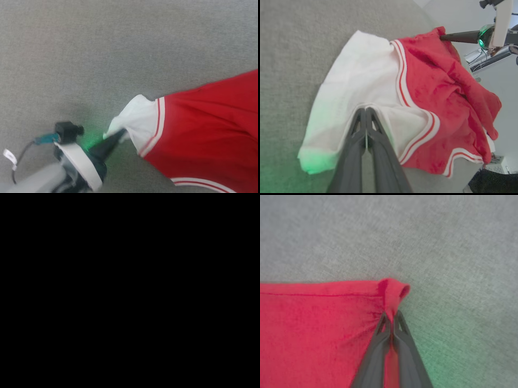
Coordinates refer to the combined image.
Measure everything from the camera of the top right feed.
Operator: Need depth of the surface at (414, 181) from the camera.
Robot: 15 cm
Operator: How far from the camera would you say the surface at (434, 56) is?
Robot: 22 cm
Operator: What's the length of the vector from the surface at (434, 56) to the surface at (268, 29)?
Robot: 20 cm
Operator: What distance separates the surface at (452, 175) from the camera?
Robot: 20 cm
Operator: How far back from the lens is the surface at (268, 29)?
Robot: 8 cm
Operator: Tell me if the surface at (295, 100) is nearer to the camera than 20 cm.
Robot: yes
